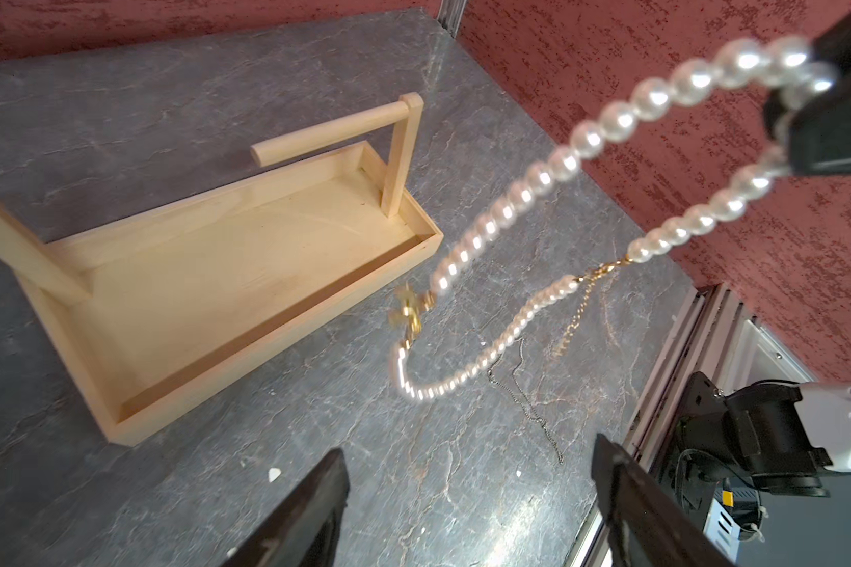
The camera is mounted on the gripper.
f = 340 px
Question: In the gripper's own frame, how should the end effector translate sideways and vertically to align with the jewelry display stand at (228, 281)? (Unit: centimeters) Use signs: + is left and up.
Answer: (+23.0, -6.8)

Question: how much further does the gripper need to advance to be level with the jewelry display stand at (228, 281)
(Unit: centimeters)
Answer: 22.0

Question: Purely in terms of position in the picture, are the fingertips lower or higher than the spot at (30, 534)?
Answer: higher

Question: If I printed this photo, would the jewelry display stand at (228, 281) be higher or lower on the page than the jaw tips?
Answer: higher

